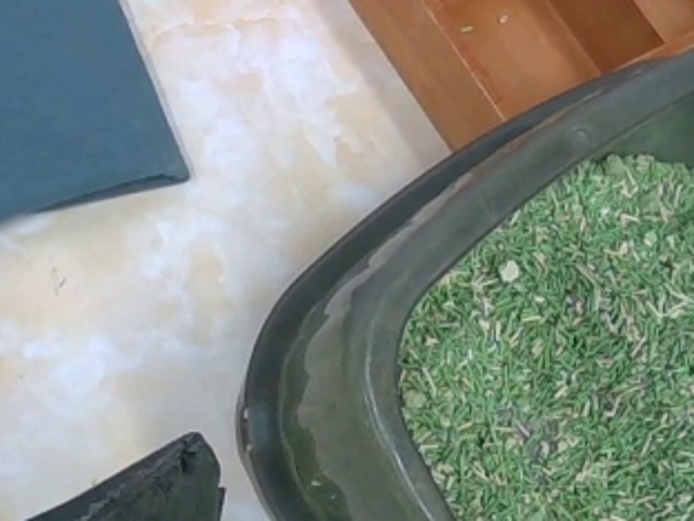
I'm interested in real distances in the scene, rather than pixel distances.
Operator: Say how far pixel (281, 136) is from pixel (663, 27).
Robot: about 7.8 in
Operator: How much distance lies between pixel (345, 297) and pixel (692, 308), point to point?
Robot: about 6.5 in
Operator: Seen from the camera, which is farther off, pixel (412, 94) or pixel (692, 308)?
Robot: pixel (412, 94)
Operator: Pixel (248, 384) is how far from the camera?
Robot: about 10.6 in
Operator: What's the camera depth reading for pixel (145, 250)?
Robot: about 13.6 in
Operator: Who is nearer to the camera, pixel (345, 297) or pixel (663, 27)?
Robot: pixel (345, 297)
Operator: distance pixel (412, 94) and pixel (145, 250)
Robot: about 5.2 in
